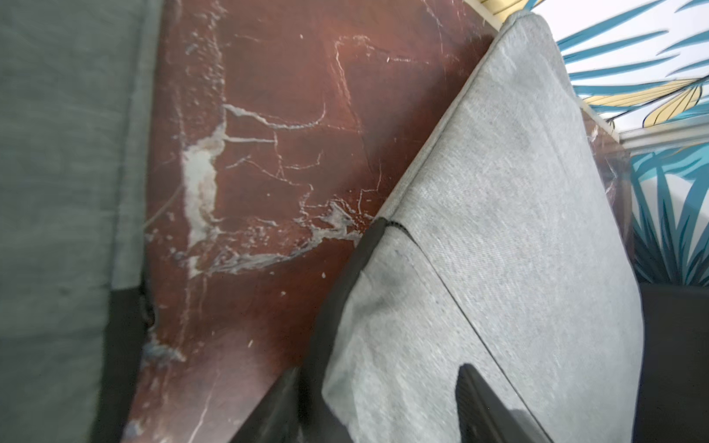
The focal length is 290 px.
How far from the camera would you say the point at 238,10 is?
0.404 ft

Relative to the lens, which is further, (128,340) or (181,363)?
(181,363)

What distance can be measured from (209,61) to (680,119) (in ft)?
2.28

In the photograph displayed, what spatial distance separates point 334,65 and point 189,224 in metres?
0.10

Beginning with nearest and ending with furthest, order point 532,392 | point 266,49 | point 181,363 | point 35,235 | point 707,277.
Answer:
point 35,235 < point 181,363 < point 266,49 < point 532,392 < point 707,277

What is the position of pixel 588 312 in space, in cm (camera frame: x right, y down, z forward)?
(19.4, 7.0, 22.9)

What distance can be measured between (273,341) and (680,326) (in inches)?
19.47

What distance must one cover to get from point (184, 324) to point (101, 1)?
0.09 meters

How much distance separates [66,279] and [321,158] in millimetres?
94

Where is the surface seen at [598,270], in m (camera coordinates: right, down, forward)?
(0.217, 0.040, 0.244)

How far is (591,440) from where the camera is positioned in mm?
222

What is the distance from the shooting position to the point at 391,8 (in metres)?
0.17

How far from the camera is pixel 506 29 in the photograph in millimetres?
188

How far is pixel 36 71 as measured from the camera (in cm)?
7.3

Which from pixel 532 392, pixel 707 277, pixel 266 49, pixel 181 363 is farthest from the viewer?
pixel 707 277

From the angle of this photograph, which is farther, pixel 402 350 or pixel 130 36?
pixel 402 350

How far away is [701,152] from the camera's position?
1.445ft

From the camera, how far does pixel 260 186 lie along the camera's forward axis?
0.13 m

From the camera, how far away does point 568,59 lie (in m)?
0.32

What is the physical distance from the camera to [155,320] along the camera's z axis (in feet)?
0.35

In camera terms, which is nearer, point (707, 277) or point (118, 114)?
point (118, 114)

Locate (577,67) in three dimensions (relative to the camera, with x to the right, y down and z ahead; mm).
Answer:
(280, -181, 338)

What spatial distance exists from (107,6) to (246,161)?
0.184ft
